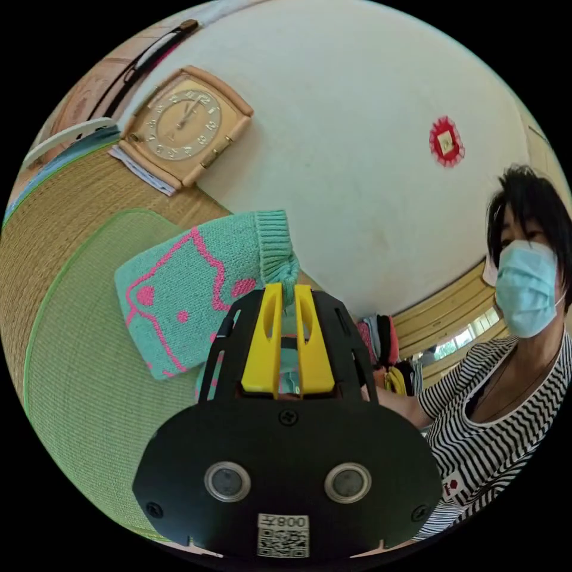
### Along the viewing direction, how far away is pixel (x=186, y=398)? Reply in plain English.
The camera is 7.4 inches from pixel (x=186, y=398).

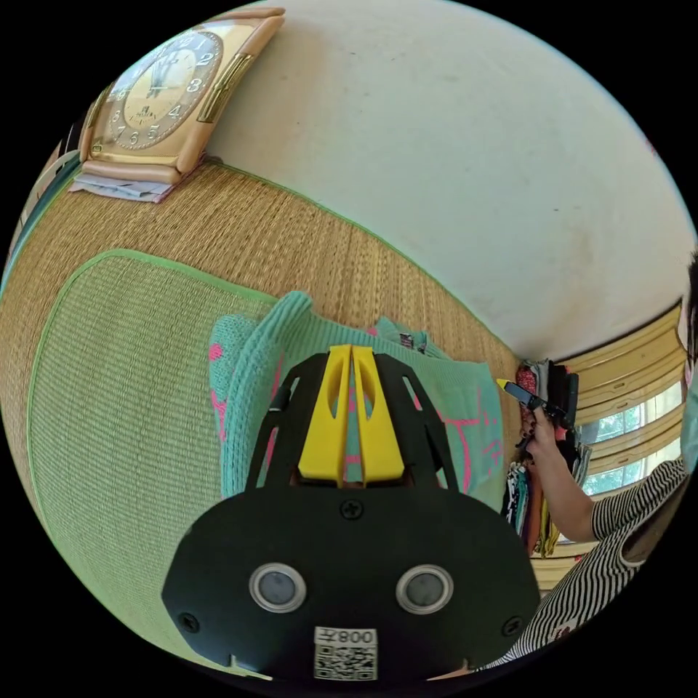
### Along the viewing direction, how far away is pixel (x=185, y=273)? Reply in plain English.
The camera is 6.6 inches from pixel (x=185, y=273).

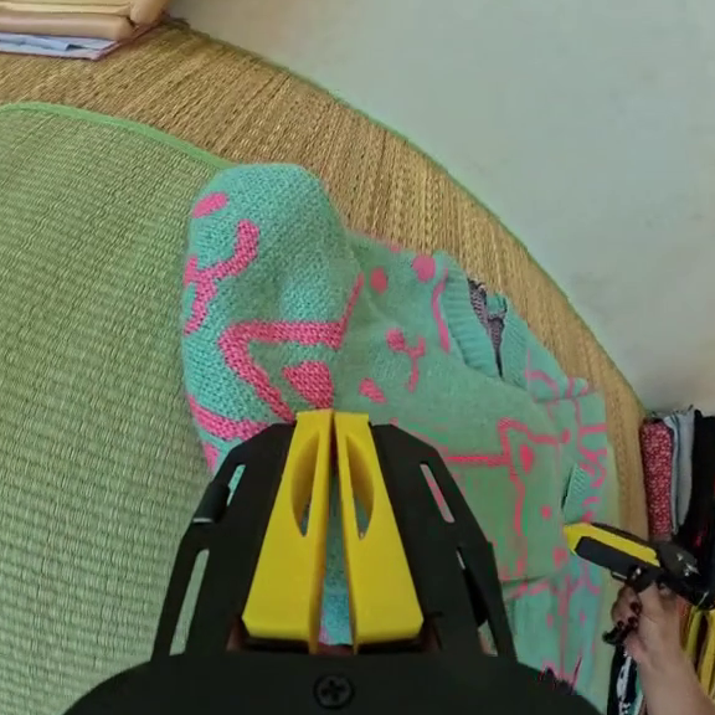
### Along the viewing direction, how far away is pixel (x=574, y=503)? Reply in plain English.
The camera is 12.8 inches from pixel (x=574, y=503).

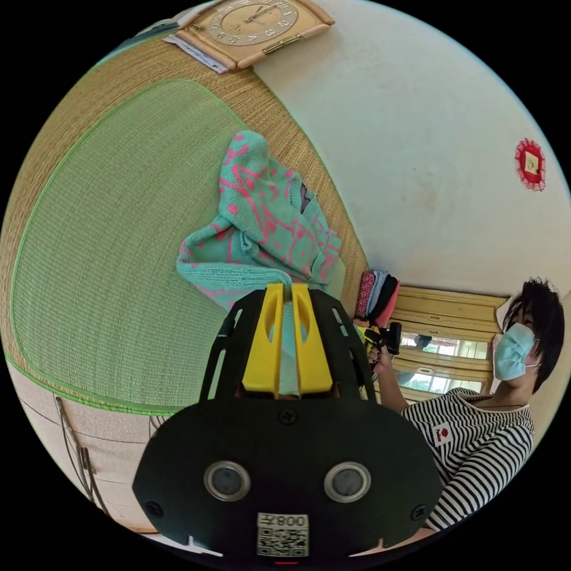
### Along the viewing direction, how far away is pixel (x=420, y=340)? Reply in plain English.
The camera is 46.5 inches from pixel (x=420, y=340).

